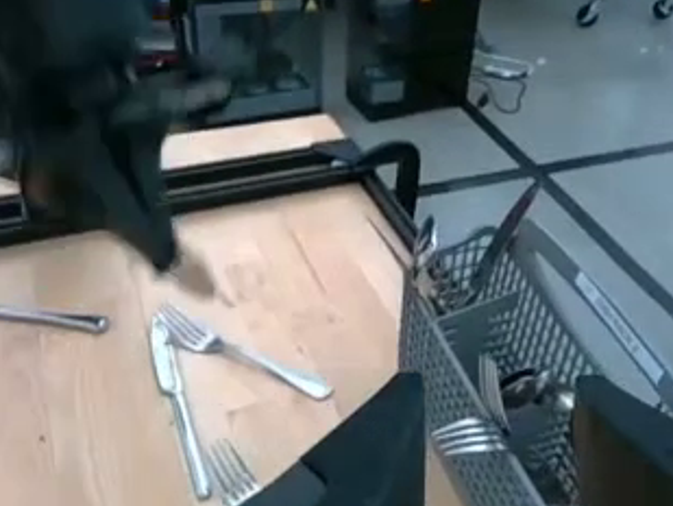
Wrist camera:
Am I right that the point at (229, 413) is closer to the camera than the point at (364, 88), or not? Return a boolean.
True
The point at (229, 413) from the point at (399, 419), distance? Give it in centimeters. A rough figure will do. Don't use digits.
Fifty-nine centimetres.
Guess how far the point at (478, 107) is from the lens. Give it in centimeters. A rough figure will do. Don't use digits.
Two hundred ninety-five centimetres.
Compute the depth of the point at (449, 1) in camera coordinates. Give it in centimeters. A rough figure will do. Don't use digits.
Two hundred sixty-eight centimetres.
Which is at less depth: the point at (358, 112) or the point at (399, 419)?
The point at (399, 419).
Depth reading at the point at (621, 88)? Give it in centimeters. A rough figure will do. Don't use digits.
Three hundred sixteen centimetres.
From the point at (364, 88), how far is the point at (478, 107)? Give it in centimeters. A rough figure will do. Don't use digits.
Fifty centimetres.
